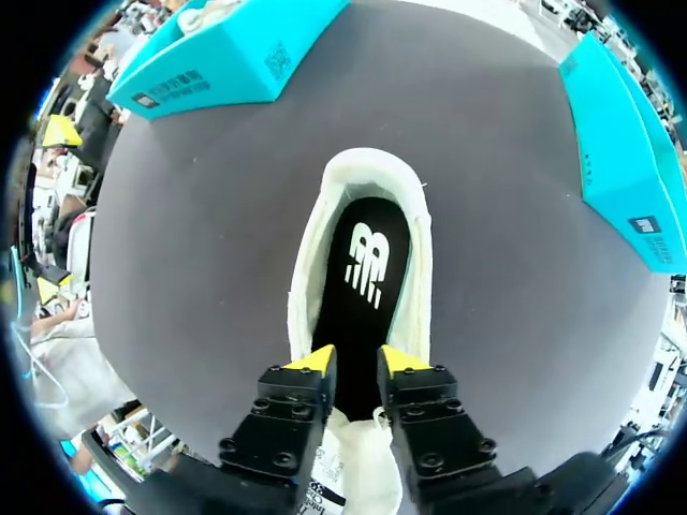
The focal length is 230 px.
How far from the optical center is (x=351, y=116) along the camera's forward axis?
20.3 centimetres

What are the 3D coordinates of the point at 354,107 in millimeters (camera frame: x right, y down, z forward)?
(-4, -168, 202)

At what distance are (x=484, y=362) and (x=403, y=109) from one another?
0.282 meters

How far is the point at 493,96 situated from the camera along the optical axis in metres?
0.184

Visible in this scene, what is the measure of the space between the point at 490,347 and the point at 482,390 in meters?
0.055

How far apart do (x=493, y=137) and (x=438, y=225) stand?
0.419ft

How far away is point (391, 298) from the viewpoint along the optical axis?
15.9 centimetres

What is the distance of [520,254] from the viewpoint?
0.190 metres

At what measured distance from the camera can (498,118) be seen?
18.5cm

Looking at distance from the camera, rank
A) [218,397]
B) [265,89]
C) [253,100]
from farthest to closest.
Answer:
[218,397]
[253,100]
[265,89]

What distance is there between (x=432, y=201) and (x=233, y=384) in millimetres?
314

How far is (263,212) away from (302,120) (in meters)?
0.112

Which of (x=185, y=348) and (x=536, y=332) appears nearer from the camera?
(x=536, y=332)

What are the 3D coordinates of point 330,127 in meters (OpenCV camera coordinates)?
(-0.030, -0.144, 0.205)

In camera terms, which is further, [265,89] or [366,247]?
[265,89]

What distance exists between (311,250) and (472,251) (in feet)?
0.494

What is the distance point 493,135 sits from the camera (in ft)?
0.616

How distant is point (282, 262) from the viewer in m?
0.214

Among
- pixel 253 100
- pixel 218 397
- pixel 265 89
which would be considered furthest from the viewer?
pixel 218 397

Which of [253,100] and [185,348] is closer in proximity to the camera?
[253,100]

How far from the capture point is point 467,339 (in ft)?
0.649

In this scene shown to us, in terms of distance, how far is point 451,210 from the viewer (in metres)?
0.196

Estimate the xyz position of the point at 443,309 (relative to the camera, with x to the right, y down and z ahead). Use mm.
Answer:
(80, 43, 200)
